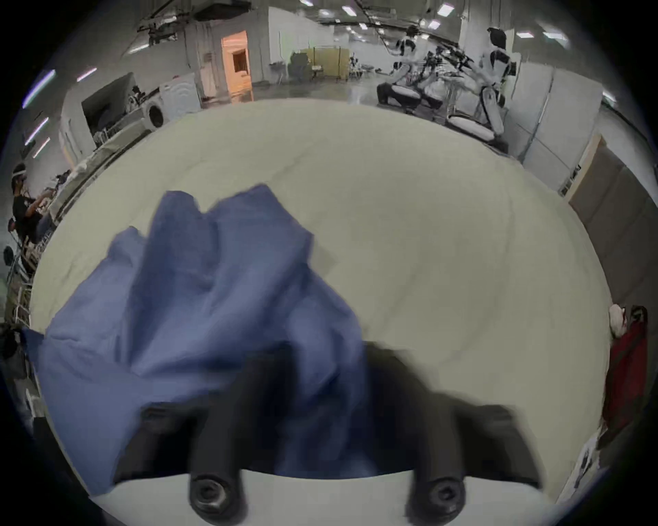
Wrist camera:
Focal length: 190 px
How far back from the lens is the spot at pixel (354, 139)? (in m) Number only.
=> 0.288
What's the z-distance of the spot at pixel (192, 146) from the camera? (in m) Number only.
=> 0.308
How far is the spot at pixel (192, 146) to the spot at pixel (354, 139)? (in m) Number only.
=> 0.351
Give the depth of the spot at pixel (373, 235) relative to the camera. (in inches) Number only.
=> 6.6
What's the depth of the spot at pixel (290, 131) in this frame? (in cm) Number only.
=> 30.9
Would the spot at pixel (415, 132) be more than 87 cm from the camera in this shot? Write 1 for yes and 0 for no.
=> 0
